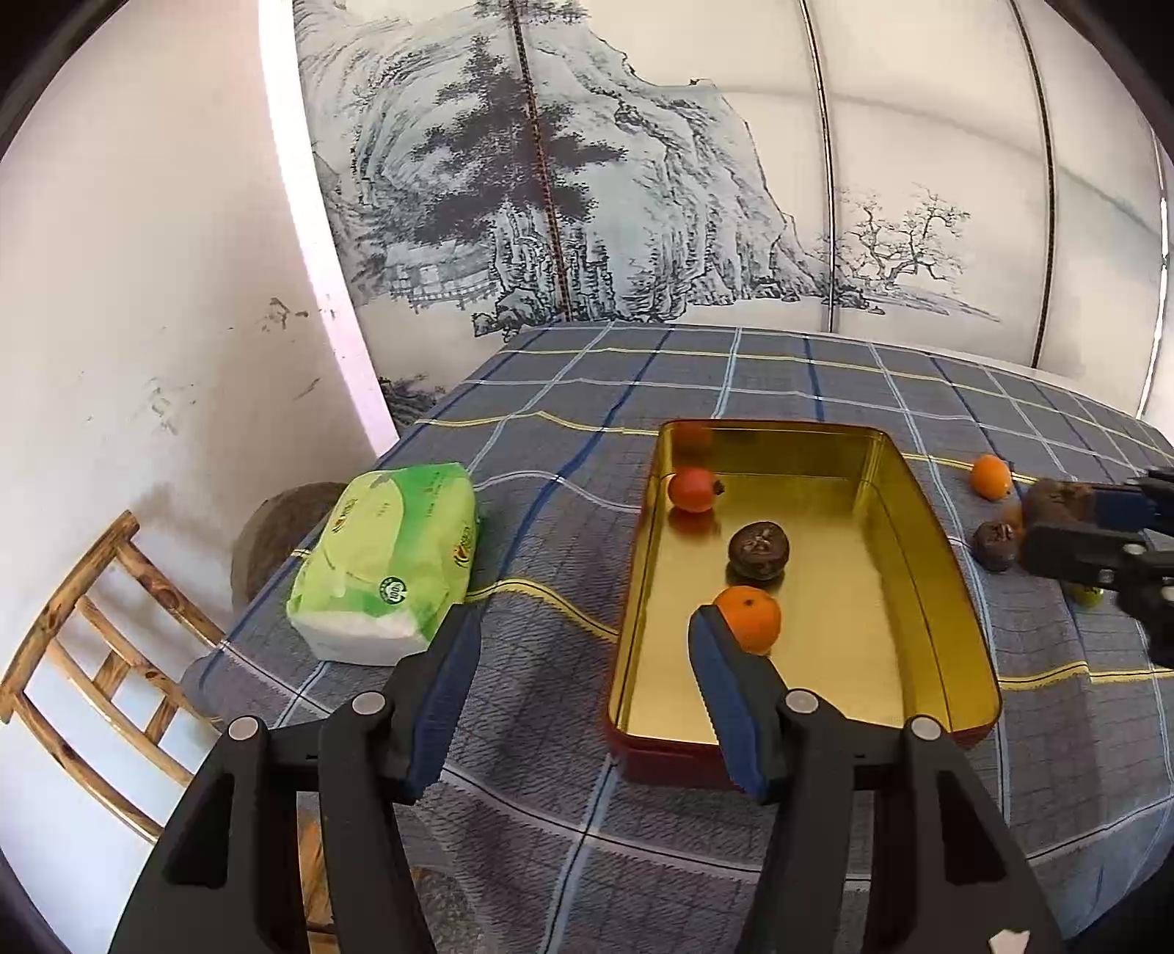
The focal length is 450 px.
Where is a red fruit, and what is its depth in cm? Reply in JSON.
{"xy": [695, 488], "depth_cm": 29.5}
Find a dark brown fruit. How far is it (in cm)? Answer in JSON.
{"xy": [760, 548], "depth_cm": 24.9}
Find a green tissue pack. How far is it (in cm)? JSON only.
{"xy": [385, 571], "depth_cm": 23.2}
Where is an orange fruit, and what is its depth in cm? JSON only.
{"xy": [752, 614], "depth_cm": 20.4}
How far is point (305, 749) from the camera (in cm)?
6.2
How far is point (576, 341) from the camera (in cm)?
65.6
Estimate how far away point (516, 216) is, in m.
0.697
